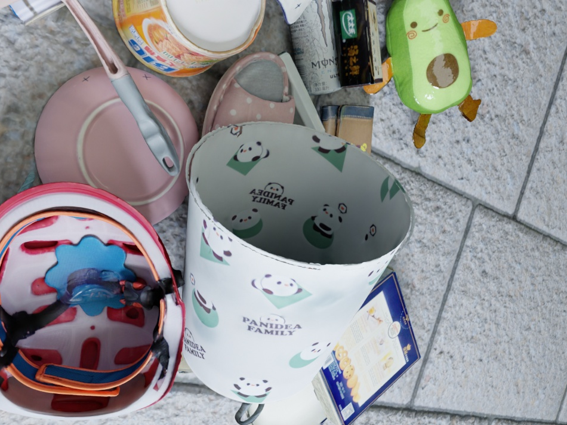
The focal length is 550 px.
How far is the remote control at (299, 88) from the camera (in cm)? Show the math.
Edges: (284, 52), (315, 130)
Real span across the line of sight ≈ 11.2 cm
Span in the image = √((315 - 284)² + (130 - 52)²) = 84 px
Distance from the camera = focal length · real span / span in the image = 550 · 11.2 / 84 = 73.3 cm
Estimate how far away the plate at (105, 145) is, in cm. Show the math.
Edges: (33, 140), (197, 140)
Real span across the line of sight ≈ 18.7 cm
Span in the image = 197 - 33 = 164 px
Distance from the camera = focal length · real span / span in the image = 550 · 18.7 / 164 = 62.7 cm
